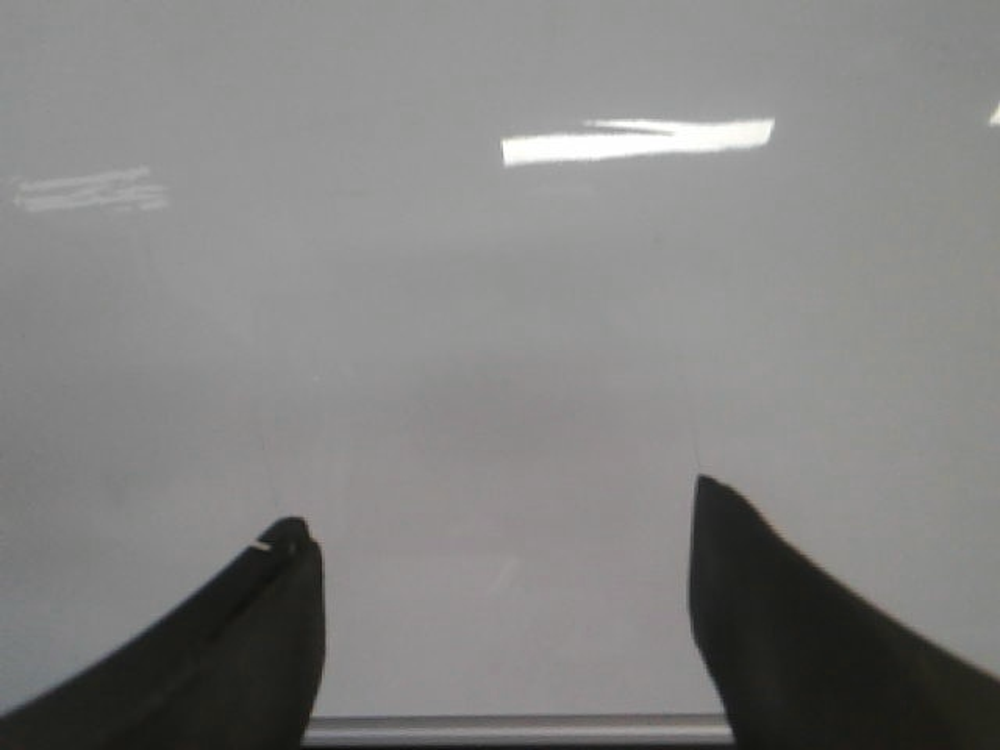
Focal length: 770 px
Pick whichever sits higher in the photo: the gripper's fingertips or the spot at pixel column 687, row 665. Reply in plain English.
The gripper's fingertips are higher in the photo.
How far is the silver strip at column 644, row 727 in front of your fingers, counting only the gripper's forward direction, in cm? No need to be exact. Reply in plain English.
The remaining forward travel before the fingers are even with the silver strip at column 644, row 727 is 24 centimetres.
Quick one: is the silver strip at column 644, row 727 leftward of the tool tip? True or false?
false
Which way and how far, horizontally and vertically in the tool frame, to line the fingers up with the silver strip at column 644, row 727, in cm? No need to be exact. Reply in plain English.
The alignment correction needed for the silver strip at column 644, row 727 in the gripper's frame is 8 centimetres right and 28 centimetres down.
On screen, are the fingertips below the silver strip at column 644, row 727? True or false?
False.
